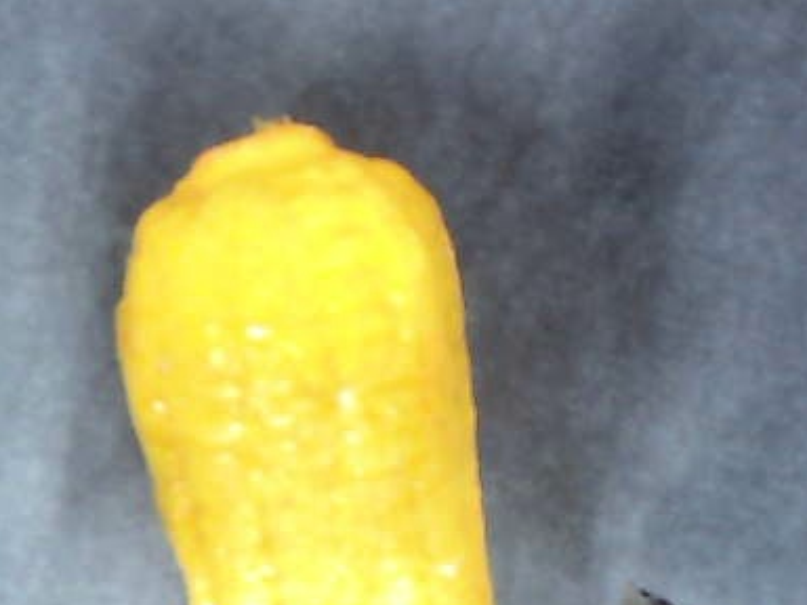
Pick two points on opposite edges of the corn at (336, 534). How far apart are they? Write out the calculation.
Real span: about 3.8 cm
Edges: (175, 553), (482, 517)
Apparent span = sqrt((482 - 175)^2 + (553 - 517)^2) = 309 px
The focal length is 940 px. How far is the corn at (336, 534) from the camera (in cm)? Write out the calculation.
Distance = focal length * real span / apparent span = 940 * 3.8 / 309 = 11.6 cm
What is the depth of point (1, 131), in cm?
13.8
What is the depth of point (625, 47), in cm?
13.0
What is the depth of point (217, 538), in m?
0.111
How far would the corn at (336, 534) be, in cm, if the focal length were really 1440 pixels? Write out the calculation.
Distance = focal length * real span / apparent span = 1440 * 3.8 / 309 = 17.7 cm
